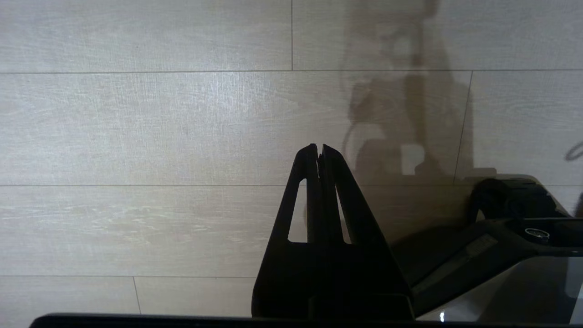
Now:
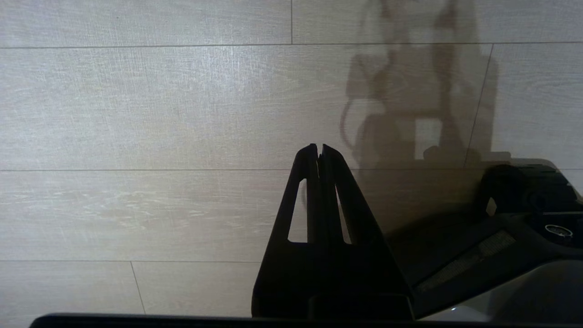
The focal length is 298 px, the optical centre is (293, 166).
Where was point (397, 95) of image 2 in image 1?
[388, 116]
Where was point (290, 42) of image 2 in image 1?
[291, 68]
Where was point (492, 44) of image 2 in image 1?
[471, 71]
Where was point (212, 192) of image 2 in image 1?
[216, 207]
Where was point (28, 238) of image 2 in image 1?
[34, 253]
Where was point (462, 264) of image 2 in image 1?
[451, 267]
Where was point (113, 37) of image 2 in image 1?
[132, 64]
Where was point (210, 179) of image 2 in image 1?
[214, 194]
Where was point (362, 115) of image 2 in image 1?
[356, 134]
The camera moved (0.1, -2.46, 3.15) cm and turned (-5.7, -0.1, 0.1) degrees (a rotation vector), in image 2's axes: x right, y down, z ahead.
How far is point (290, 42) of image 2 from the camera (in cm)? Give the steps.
Match in image 1: (291, 68)
Lens distortion: small
Corrected for the turn = (291, 68) rotated by (5.7, 0.1, -0.1) degrees = (291, 34)
Parallax in y = 34 - 42 = -8 px, too small to triangulate
Depth by eye: about 42.1 cm
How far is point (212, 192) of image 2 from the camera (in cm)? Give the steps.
Match in image 1: (216, 207)
Lens distortion: small
Corrected for the turn = (216, 207) rotated by (5.7, 0.1, -0.1) degrees = (217, 177)
Parallax in y = 177 - 192 = -15 px
Pixels from centre = 177 - 166 = 11 px
Depth = (focal length * move down - pixels from centre * move ahead) / parallax = (298 * (-2.46) - 11 * 3.15) / (-15) = (-733.08 - 34.65) / (-15) = -767.73 / (-15) = 51.2 cm
